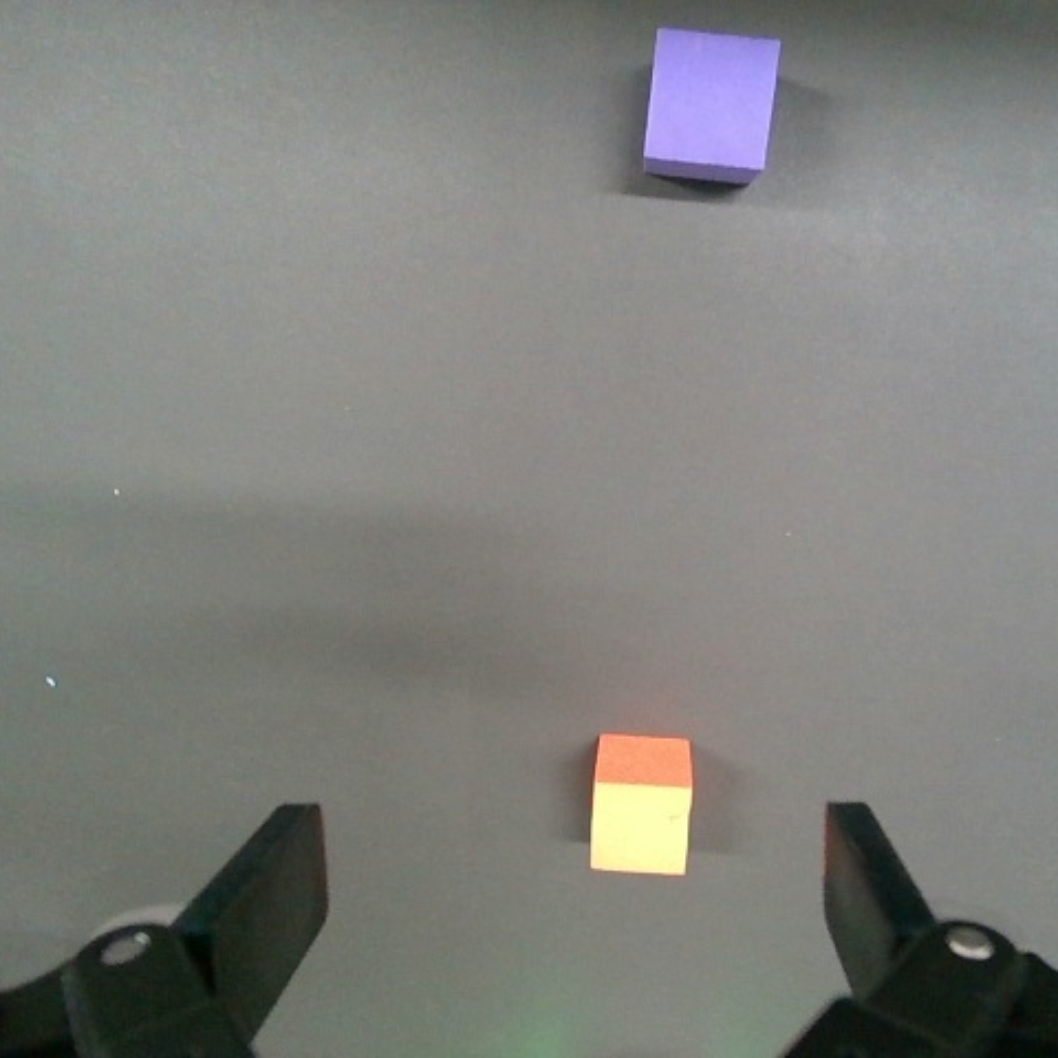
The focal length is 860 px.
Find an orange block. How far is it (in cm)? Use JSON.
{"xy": [640, 770], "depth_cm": 53.0}
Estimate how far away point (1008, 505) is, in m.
0.516
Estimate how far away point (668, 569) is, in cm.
53.5
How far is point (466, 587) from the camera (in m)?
0.544
